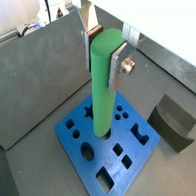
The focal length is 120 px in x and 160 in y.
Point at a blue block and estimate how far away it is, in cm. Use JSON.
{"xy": [115, 164], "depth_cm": 31.6}
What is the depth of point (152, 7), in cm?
6.7
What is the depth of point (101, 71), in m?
0.131
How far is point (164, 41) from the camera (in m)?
0.070
